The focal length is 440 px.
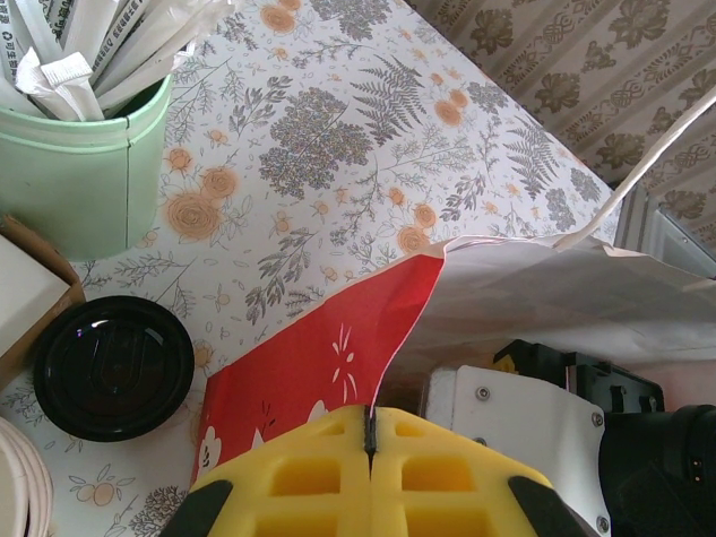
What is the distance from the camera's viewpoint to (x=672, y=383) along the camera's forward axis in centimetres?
22.4

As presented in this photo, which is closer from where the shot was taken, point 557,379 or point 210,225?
point 557,379

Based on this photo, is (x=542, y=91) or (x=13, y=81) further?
(x=542, y=91)

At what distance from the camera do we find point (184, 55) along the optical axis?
0.591 ft

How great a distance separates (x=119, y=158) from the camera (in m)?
0.236

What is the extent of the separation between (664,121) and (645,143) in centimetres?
4.1

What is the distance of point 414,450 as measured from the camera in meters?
0.072

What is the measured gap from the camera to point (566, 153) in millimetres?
669

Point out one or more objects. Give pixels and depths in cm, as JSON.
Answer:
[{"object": "straw cup", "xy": [80, 166], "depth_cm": 22.8}, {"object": "bench", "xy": [334, 132], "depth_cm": 48.0}]

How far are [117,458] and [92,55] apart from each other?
242mm

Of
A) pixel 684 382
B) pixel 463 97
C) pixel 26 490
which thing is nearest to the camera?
pixel 26 490

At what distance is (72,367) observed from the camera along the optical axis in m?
0.275

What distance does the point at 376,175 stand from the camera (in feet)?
1.582

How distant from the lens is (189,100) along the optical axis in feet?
1.365

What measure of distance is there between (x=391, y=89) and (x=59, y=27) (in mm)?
381

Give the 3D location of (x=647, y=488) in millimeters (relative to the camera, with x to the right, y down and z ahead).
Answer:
(107, 81, 160)

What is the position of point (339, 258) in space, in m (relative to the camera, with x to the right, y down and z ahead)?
(-0.017, -0.010, 0.421)

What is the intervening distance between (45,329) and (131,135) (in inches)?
5.20
